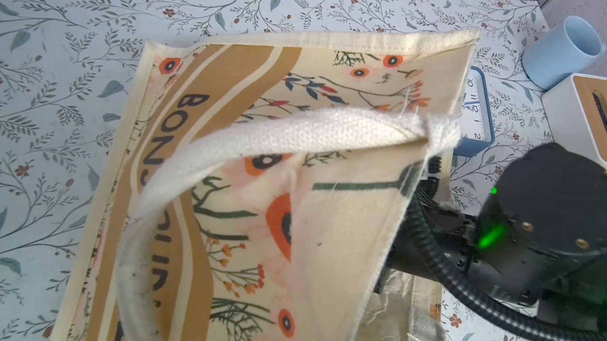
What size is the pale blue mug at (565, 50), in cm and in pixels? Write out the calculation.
Physical size ≈ 15.2 cm
Edge pixels: (530, 78), (594, 29)
Size in pixels = sqrt((594 - 530)^2 + (78 - 29)^2) = 81 px
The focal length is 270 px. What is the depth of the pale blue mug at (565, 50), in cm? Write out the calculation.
Distance from the camera = focal length * physical size / size in pixels = 270 * 15.2 / 81 = 50.7 cm
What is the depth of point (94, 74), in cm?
34.9
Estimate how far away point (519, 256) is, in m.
0.142
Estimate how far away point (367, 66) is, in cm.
20.1
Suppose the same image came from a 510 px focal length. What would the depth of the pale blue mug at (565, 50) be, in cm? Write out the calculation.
Distance from the camera = focal length * physical size / size in pixels = 510 * 15.2 / 81 = 95.7 cm
